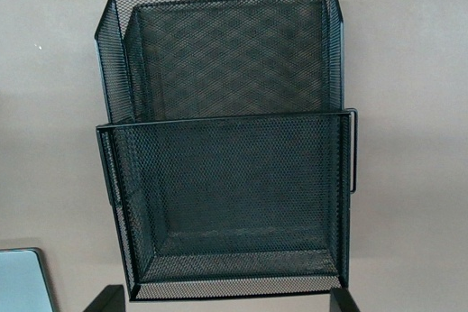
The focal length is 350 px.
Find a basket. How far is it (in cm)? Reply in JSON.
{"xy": [230, 206], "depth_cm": 51.5}
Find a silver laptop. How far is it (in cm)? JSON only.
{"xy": [8, 307], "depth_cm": 57.4}
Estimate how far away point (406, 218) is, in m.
0.521
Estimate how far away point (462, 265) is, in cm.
54.1
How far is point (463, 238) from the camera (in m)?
0.528
